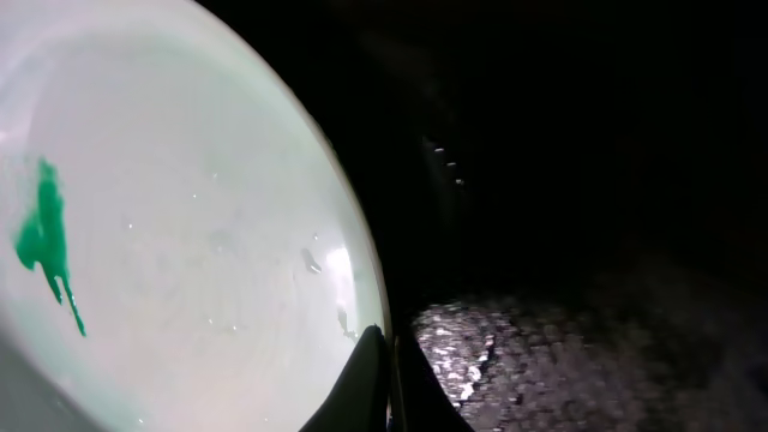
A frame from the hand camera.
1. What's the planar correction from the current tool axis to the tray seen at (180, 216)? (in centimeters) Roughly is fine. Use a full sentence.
To center the tray seen at (180, 216) on the tool axis, the gripper moves 6cm left and 2cm up.
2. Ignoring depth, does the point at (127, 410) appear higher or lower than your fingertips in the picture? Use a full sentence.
The point at (127, 410) is lower in the picture.
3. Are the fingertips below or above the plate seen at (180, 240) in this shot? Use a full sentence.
The fingertips appear below the plate seen at (180, 240) in the shot.
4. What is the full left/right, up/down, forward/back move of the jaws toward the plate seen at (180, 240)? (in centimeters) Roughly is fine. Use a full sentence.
To bring the fingertips to the plate seen at (180, 240), the gripper must move 6cm left, 1cm up and 4cm forward.
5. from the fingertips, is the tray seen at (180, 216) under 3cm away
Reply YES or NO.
NO
